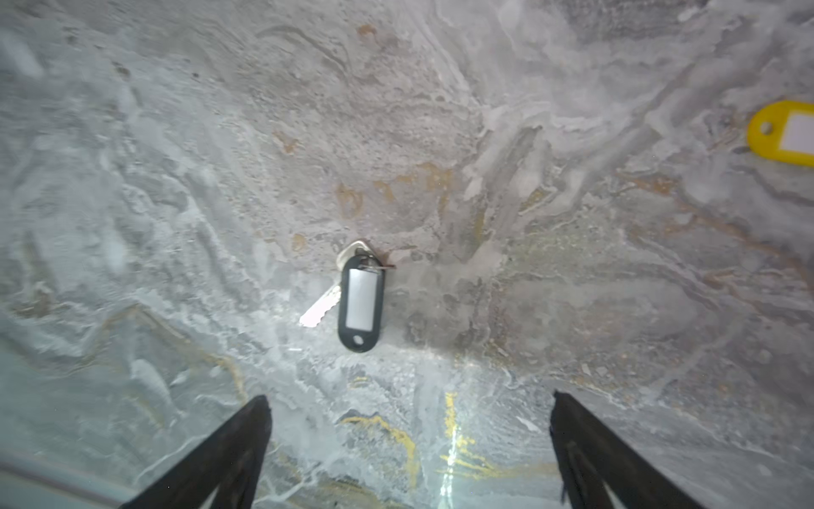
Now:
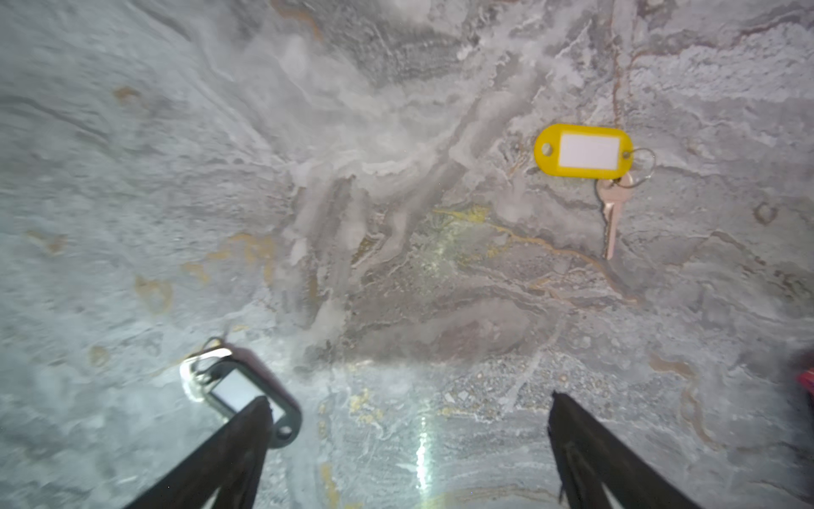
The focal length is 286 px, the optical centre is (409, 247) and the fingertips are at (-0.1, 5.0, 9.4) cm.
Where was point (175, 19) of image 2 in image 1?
out of view
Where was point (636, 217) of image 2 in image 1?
out of view
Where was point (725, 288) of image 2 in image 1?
out of view
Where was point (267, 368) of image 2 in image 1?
[422, 288]
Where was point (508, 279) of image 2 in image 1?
[681, 262]
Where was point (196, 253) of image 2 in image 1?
[387, 173]
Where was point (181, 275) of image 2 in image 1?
[372, 190]
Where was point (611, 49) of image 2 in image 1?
out of view
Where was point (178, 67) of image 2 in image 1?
[409, 11]
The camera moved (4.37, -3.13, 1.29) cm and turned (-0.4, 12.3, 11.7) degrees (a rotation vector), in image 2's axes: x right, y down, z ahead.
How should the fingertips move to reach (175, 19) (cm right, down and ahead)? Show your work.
Same point in image 1: out of view, so can't triangulate
Estimated depth ~ 11.1 cm
Right of the camera ~ -9.1 cm
Down from the camera ~ -8.3 cm
From the fingertips = (right, down, depth) - fingertips = (-9.1, -8.3, 11.1) - (-0.1, 5.0, 9.4) = (-9.0, -13.3, 1.7) cm
Between the fingers? no
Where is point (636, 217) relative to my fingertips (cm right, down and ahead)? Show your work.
Same point in image 1: out of view, so can't triangulate
Estimated depth ~ 14.5 cm
Right of the camera = (x - centre x) * depth / focal length = (636 - 409) * 14.5 / 286 = 11.5 cm
Down from the camera = (y - centre y) * depth / focal length = (217 - 247) * 14.5 / 286 = -1.5 cm
From the fingertips = (right, down, depth) - fingertips = (11.5, -1.5, 14.5) - (-0.1, 5.0, 9.4) = (11.6, -6.5, 5.1) cm
Between the fingers? no
